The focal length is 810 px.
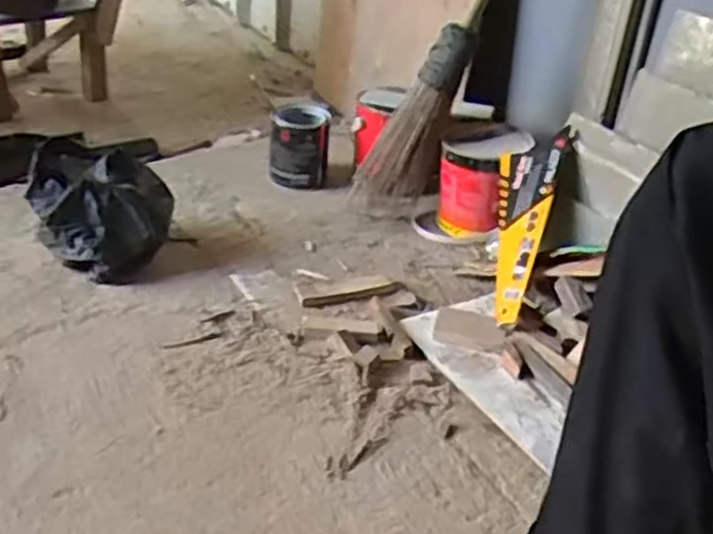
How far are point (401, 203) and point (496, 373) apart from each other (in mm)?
447

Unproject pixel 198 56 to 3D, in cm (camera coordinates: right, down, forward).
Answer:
(-43.3, -58.0, 224.9)

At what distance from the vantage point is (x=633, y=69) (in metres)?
1.214

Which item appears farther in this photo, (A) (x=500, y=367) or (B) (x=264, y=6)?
(B) (x=264, y=6)

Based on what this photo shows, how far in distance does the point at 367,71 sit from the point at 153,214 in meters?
0.597

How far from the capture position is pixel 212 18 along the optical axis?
2546mm

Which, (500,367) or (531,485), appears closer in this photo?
(531,485)

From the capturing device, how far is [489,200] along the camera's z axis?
4.231ft

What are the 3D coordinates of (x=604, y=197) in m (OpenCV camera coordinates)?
(0.370, -0.104, 1.193)

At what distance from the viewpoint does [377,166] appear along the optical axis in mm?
1296

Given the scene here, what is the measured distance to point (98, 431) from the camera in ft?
3.036

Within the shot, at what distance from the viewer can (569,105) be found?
1.359 metres

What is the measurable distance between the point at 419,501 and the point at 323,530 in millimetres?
108

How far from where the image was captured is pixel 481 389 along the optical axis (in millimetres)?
1020

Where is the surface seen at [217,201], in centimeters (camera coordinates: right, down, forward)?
(-24.0, -11.3, 140.9)

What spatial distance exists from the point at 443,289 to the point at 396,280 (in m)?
0.074

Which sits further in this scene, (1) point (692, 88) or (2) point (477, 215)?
(2) point (477, 215)

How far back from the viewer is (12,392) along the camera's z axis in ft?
3.213

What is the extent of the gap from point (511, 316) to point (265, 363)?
0.335 m

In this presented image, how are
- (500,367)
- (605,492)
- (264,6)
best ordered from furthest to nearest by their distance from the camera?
(264,6), (500,367), (605,492)

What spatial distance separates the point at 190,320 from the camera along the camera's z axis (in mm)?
1109

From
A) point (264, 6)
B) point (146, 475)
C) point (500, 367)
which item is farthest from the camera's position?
point (264, 6)

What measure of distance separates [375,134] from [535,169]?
0.339 meters
